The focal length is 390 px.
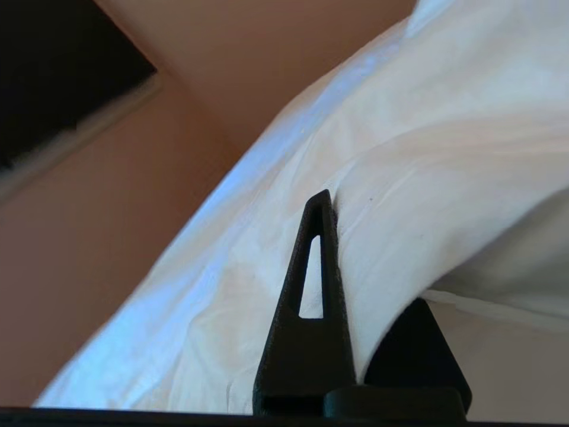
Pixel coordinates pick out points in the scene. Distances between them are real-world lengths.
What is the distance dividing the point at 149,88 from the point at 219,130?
45.5 centimetres

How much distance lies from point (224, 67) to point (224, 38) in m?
0.16

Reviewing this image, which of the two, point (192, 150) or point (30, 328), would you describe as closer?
point (30, 328)

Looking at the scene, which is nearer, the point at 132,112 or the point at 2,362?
the point at 2,362

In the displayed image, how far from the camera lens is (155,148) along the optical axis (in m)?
2.17

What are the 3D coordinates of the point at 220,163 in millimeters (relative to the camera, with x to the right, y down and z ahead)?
(-403, -316, 2470)

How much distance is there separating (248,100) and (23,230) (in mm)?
1300

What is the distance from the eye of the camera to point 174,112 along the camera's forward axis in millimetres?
2346

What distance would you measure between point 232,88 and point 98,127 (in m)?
0.75

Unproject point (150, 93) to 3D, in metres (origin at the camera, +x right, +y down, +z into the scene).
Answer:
(-0.766, -0.687, 2.266)

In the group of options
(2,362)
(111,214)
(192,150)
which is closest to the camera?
(2,362)

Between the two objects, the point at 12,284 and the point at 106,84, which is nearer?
the point at 12,284

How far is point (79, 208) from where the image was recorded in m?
1.77

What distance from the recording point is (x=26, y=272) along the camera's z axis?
60.57 inches

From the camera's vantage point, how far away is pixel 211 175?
2.38 meters

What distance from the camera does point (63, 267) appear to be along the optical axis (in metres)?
1.64

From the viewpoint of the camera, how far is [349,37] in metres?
1.90

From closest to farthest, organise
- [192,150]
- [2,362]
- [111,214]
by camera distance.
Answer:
1. [2,362]
2. [111,214]
3. [192,150]

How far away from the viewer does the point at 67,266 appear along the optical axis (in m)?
1.65

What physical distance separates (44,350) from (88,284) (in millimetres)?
297

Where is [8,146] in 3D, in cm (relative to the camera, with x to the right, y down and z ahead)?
(-111.5, -27.2, 161.1)

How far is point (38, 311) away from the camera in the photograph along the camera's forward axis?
1.52 m

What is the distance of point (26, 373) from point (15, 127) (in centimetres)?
97.8
